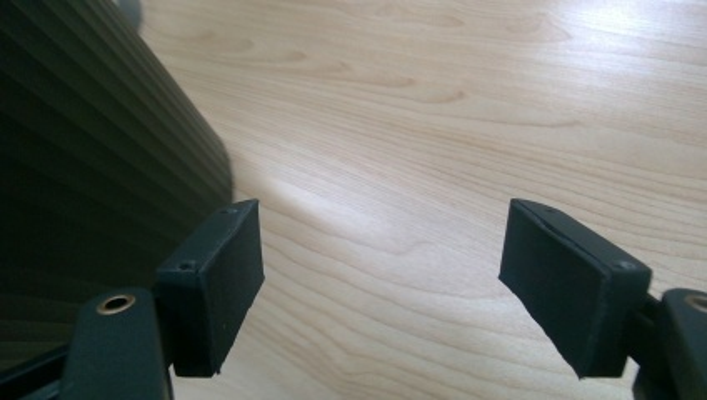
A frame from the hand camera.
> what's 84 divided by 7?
It's 12
> Identify the one closer to the camera: pixel x=212, y=69 or pixel x=287, y=369. Format: JSON
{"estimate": "pixel x=287, y=369"}
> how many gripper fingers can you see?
There are two gripper fingers.
> At what distance from the camera does the point @ x=90, y=182 appear? (Unit: centimeters) Format: JSON
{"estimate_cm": 12}
> Which has the larger distance to the camera, the pale wooden counter @ x=467, y=125 or pixel x=254, y=22? Format: JSON
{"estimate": "pixel x=254, y=22"}
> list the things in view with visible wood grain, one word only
Tabletop
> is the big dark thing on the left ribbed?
Yes, it has ridges along its side.
